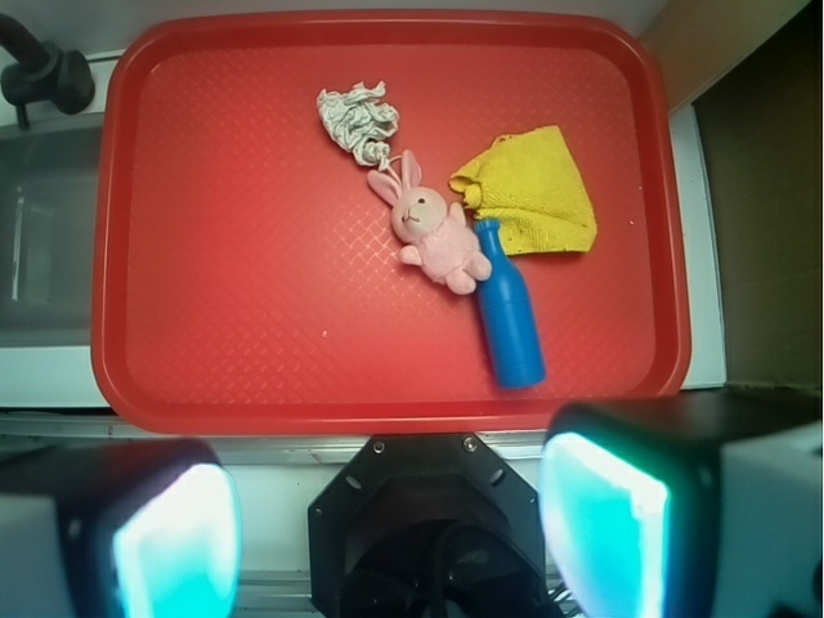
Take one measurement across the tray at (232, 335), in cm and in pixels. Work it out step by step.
Physical size: about 41.1 cm
Opposite edges: (97, 223), (679, 223)
Size in the image = 679 - 97 = 582 px
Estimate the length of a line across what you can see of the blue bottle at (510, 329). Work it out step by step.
Physical size: about 10.9 cm
Opposite edges: (487, 221), (523, 388)
Size in the image = sqrt((523 - 487)^2 + (388 - 221)^2) = 171 px
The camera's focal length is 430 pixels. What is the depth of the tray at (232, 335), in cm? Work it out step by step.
Distance from the camera = focal length * physical size / size in the image = 430 * 41.1 / 582 = 30.4 cm
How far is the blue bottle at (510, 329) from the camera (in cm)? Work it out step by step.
Distance from the camera = focal length * physical size / size in the image = 430 * 10.9 / 171 = 27.4 cm
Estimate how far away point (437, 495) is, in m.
0.24
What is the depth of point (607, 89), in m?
0.31
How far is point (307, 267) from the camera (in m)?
0.30
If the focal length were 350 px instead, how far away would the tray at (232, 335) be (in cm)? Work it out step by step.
Distance from the camera = focal length * physical size / size in the image = 350 * 41.1 / 582 = 24.7 cm
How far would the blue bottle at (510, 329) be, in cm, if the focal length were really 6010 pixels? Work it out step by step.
Distance from the camera = focal length * physical size / size in the image = 6010 * 10.9 / 171 = 383.1 cm
